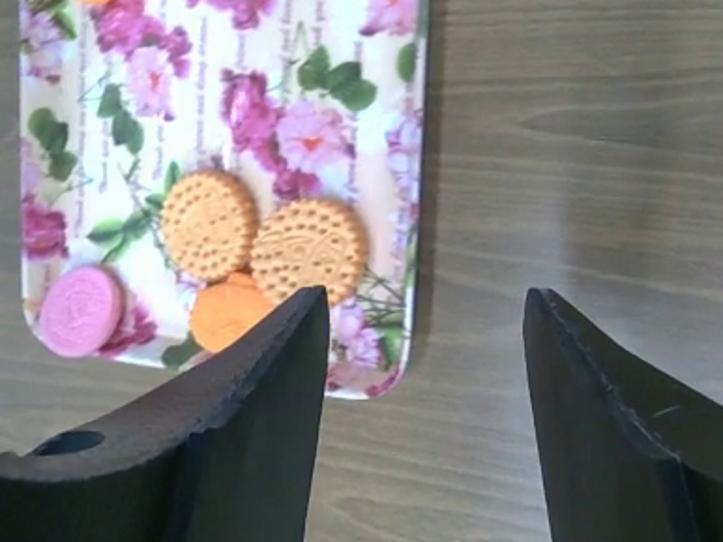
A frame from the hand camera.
1. Please determine how far apart the spot at pixel [302, 182] and the spot at pixel [73, 415] are. (in centimeters) Return JSON.
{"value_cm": 18.5}
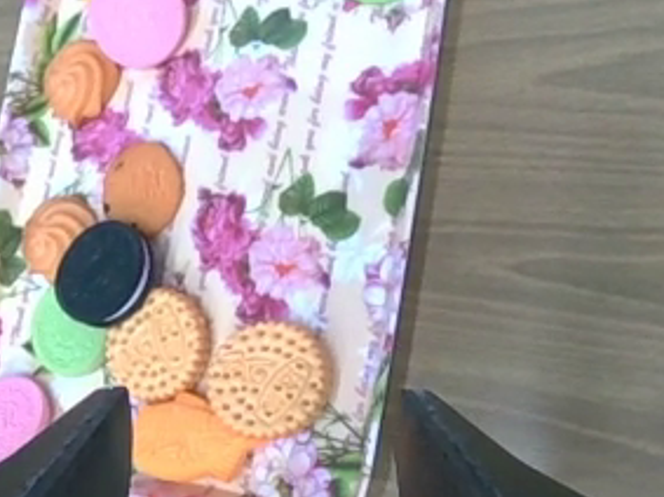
2. Please determine how far apart the spot at pixel [552, 312] and the spot at pixel [594, 1] are. (in centimeters) Return JSON.
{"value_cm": 11.8}
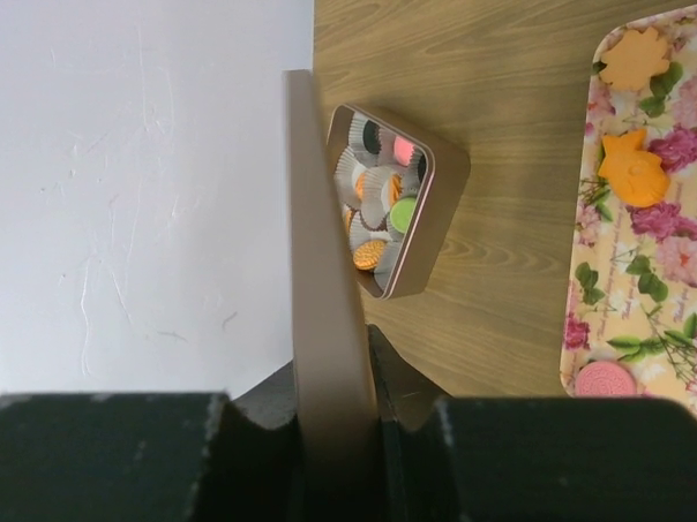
3. Please determine how far apart the spot at pixel [276, 520] and the spot at pixel [125, 496] are. (in centimeters) Return JSON.
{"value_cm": 4.0}
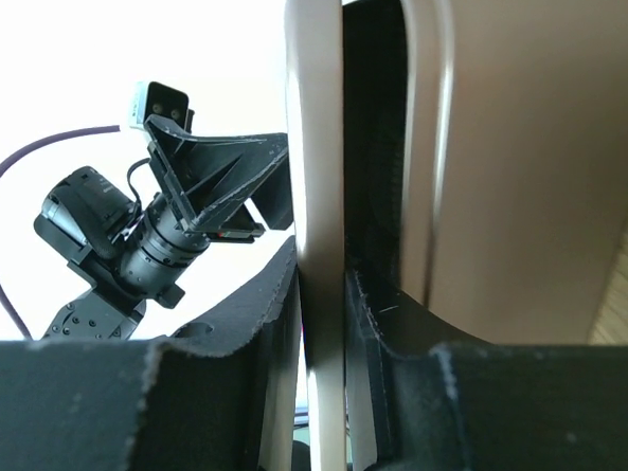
4. Please determine how far apart the spot at pixel [513, 356] and the spot at pixel [115, 220] are. (in centimeters) Return JSON.
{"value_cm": 35.1}
